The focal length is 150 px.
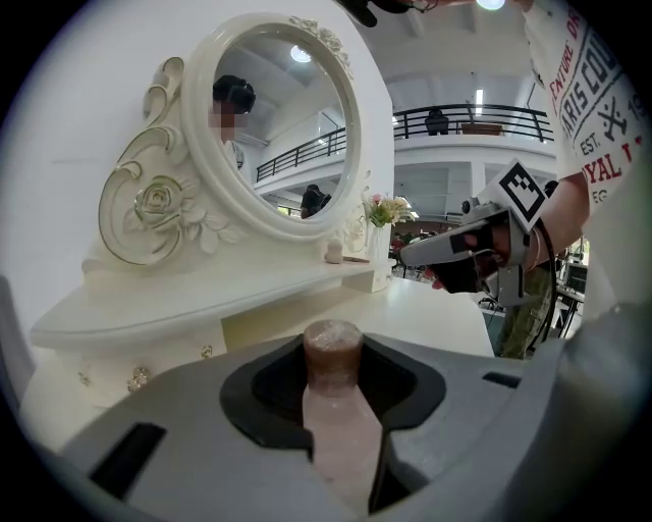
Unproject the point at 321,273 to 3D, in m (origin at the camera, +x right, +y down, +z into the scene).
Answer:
(-0.010, 0.024, 0.268)

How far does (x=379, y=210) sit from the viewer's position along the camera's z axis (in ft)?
1.922

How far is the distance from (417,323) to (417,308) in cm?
8.5

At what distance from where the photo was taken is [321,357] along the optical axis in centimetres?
7.1

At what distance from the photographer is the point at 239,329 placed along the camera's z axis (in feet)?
0.724

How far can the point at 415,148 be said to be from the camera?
2274mm

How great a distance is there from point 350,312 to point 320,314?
0.223 feet

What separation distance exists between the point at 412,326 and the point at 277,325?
25.5 cm

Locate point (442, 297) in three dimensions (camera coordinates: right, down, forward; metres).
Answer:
(0.381, 0.122, 0.432)

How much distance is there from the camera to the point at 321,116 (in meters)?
2.779

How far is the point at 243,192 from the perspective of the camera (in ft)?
0.706

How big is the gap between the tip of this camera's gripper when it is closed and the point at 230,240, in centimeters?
21.8

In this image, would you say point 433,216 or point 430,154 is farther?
point 433,216

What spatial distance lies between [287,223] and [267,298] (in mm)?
171

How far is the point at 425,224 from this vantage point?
16.380ft

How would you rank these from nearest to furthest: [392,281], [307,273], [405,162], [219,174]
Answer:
[219,174]
[307,273]
[392,281]
[405,162]

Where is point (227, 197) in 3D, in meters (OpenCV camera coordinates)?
(-0.149, -0.095, 0.198)

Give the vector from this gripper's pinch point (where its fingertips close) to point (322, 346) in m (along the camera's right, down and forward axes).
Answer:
(-0.010, -0.009, -0.037)

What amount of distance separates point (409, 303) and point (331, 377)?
38.6cm

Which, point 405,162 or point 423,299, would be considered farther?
point 405,162

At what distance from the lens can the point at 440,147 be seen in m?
1.990

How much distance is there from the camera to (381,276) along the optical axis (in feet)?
1.523

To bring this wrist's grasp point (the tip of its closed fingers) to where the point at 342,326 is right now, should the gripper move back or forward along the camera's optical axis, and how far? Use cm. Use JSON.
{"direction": "back", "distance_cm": 1.9}

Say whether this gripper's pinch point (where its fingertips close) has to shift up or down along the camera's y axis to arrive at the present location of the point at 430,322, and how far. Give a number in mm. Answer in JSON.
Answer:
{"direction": "down", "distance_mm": 81}

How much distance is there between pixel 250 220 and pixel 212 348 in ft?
0.630

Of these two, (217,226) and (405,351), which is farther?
(217,226)

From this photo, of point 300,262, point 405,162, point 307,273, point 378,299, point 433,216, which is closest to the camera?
point 307,273
